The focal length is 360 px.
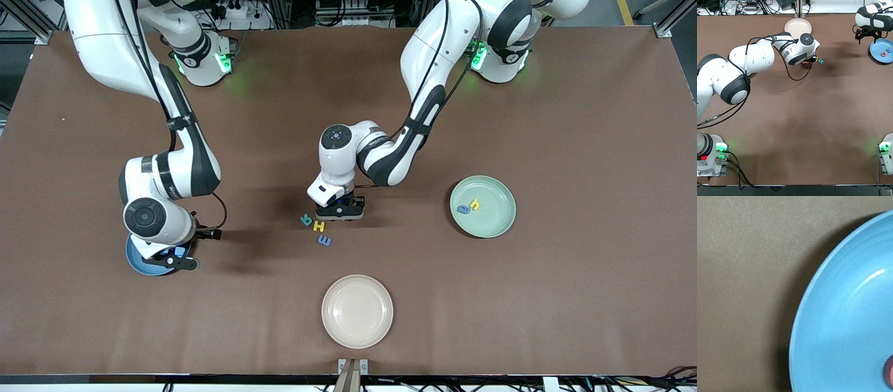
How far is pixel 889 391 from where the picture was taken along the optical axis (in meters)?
0.283

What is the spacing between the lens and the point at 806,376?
254 mm

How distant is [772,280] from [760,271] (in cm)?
1.1

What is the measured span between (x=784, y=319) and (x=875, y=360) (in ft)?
0.258

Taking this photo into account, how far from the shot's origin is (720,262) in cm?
23.6

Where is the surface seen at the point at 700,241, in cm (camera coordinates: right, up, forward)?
(-6.1, 3.4, 23.1)

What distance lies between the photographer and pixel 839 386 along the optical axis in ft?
0.883

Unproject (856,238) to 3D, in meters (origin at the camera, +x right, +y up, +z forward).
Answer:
(0.039, 0.035, 0.241)

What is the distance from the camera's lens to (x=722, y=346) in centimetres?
24.2

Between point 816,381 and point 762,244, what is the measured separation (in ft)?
0.346

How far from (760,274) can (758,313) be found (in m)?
0.026

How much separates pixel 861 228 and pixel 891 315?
0.076 meters

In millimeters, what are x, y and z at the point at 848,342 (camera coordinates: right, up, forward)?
(39, -36, 268)

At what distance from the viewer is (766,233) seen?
0.801 ft

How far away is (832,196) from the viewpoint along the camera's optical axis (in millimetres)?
256

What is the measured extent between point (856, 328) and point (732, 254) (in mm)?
106

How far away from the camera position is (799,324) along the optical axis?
236 millimetres

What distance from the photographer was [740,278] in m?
0.241
